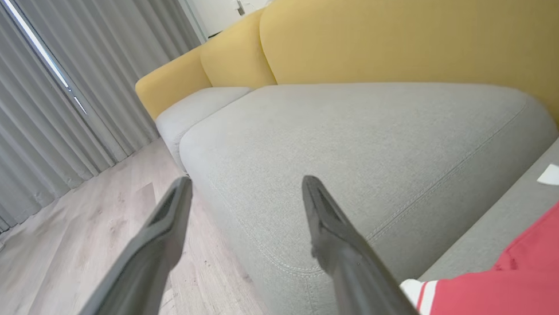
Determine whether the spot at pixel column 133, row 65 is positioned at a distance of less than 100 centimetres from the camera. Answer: Nope.
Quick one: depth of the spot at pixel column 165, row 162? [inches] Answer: Looks like 85.6 inches.
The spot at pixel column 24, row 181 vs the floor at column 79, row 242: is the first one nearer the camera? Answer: Nope.
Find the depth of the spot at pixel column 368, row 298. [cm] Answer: It's about 6.4 centimetres away.
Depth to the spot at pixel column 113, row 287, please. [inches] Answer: 2.3 inches.
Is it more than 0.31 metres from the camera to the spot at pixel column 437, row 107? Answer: Yep.
